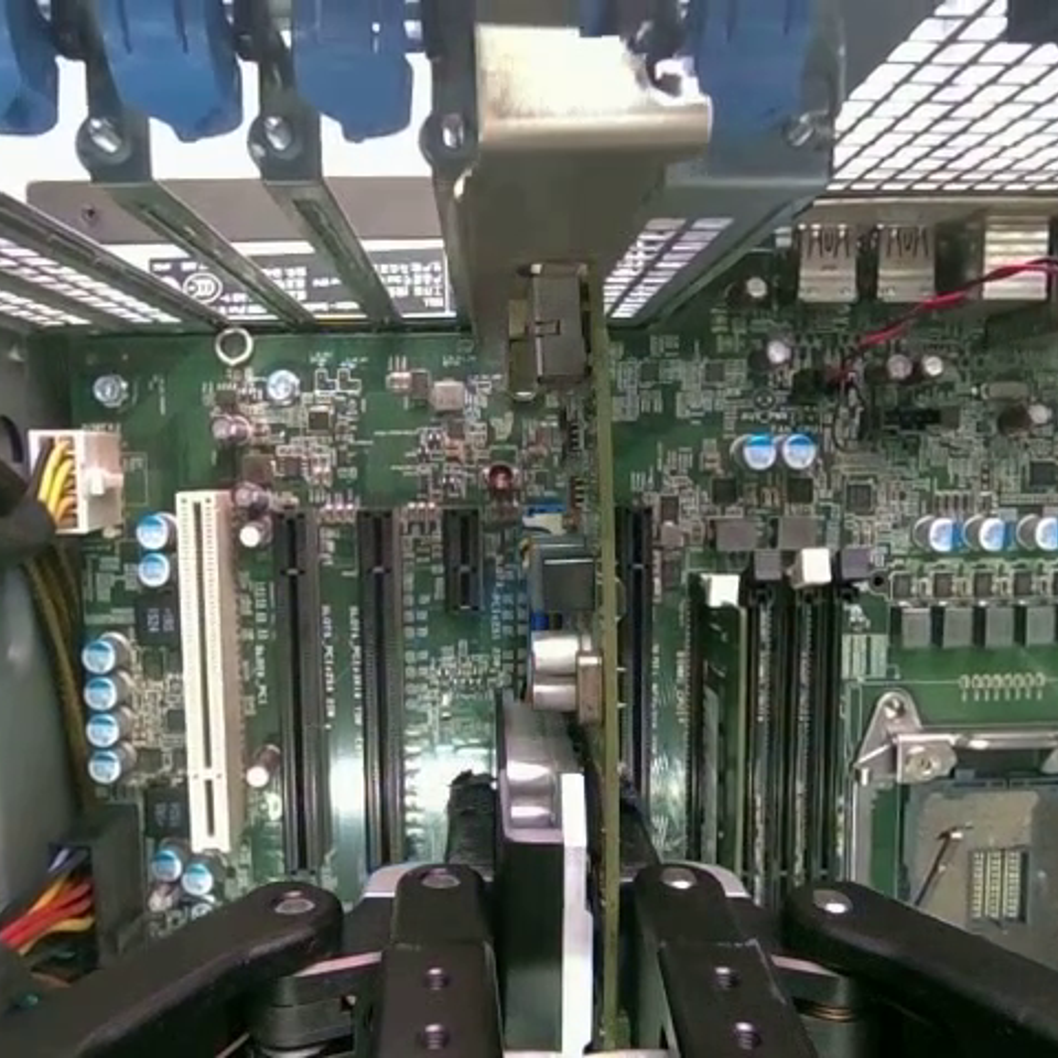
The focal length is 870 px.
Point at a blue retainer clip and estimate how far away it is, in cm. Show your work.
Pixel: (166, 56)
Edge pixels: (111, 71), (239, 71)
Size in pixels = 239 - 111 = 128 px
Real size: about 1.3 cm
Distance from the camera = focal length * real size / size in pixels = 870 * 1.3 / 128 = 8.8 cm
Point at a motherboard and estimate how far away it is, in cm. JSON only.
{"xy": [411, 574], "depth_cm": 21.3}
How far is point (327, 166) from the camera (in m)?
0.10
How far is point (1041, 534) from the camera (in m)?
0.21
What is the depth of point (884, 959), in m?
0.09
